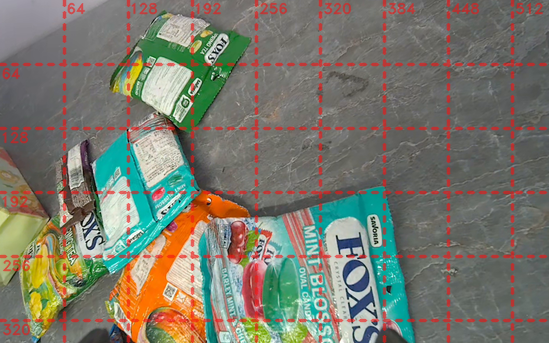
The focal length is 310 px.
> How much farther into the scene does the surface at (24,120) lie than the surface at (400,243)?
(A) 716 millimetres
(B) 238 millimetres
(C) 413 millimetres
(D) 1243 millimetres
(B) 238 millimetres
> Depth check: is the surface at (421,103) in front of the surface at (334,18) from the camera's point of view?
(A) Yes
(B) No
(A) Yes
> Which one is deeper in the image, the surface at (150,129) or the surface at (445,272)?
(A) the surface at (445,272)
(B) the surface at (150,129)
(B) the surface at (150,129)
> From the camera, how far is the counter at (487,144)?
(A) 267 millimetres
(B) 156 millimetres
(A) 267 millimetres
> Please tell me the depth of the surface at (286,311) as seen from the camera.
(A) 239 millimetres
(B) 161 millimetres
(A) 239 millimetres
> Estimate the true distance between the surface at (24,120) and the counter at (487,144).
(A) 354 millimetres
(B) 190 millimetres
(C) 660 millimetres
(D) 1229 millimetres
(C) 660 millimetres
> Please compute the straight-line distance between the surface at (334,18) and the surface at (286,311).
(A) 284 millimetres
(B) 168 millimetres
(A) 284 millimetres
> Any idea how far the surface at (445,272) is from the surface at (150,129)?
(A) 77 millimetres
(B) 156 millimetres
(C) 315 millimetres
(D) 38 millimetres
(C) 315 millimetres
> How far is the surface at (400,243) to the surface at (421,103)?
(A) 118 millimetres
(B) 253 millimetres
(A) 118 millimetres
